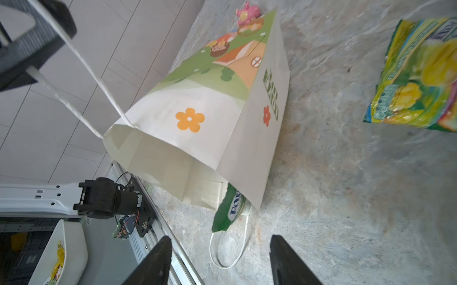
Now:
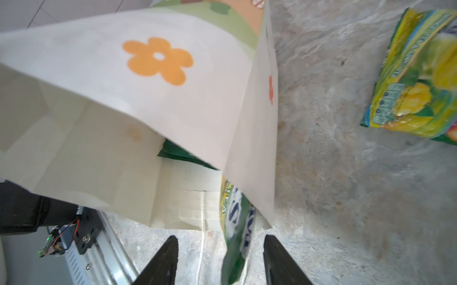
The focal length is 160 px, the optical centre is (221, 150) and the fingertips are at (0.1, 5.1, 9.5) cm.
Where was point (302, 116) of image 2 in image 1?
[314, 118]
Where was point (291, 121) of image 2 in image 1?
[304, 123]
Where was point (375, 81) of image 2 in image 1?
[377, 83]
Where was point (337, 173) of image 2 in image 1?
[346, 164]
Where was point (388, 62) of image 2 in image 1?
[387, 66]
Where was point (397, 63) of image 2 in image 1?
[393, 67]
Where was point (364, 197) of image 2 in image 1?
[370, 182]
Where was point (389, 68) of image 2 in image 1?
[387, 72]
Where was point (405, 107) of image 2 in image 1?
[400, 104]
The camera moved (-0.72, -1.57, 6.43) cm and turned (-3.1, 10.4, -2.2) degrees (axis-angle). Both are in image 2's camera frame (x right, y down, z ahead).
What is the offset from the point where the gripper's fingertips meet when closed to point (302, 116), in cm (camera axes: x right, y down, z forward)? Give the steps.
In image 1: (314, 118)
Lens distortion: small
Corrected for the turn = (314, 118) rotated by (3.1, -10.4, 2.2) degrees = (280, 115)
Shift in x = 280 − 302 = -22 px
Pixels from centre = 280 − 221 = 59 px
Depth = (focal length × move right − pixels from centre × move ahead) / shift = (160 × (-0.72) − 59 × 6.43) / (-22) = (-115.2 − 379.37) / (-22) = -494.57 / (-22) = 22.5 cm
Right of the camera ≈ 11.3 cm
Down from the camera ≈ -4.4 cm
From the fingertips = (right, down, depth) − fingertips = (11.3, -4.4, 22.5) − (0.1, 5.1, 9.5) = (11.2, -9.5, 13.0) cm
Is that point where the fingertips would close? no
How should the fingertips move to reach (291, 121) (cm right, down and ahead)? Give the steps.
In image 1: (304, 123)
Lens distortion: small
Corrected for the turn = (304, 123) rotated by (3.1, -10.4, 2.2) degrees = (272, 119)
Shift in x = 272 − 291 = -19 px
Pixels from centre = 272 − 221 = 51 px
Depth = (focal length × move right − pixels from centre × move ahead) / shift = (160 × (-0.72) − 51 × 6.43) / (-19) = (-115.2 − 327.93) / (-19) = -443.13 / (-19) = 23.3 cm
Right of the camera ≈ 10.2 cm
Down from the camera ≈ -3.9 cm
From the fingertips = (right, down, depth) − fingertips = (10.2, -3.9, 23.3) − (0.1, 5.1, 9.5) = (10.1, -9.0, 13.8) cm
Is that point where the fingertips would close? no
